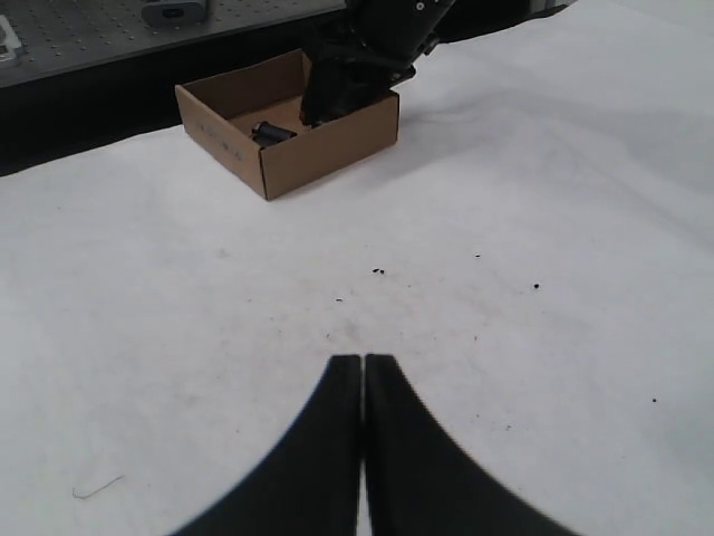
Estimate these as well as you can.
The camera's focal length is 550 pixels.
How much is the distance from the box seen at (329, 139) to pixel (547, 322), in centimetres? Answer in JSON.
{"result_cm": 22.9}
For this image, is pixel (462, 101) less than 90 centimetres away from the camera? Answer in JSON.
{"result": true}
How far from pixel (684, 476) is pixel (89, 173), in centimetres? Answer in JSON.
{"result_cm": 48.7}
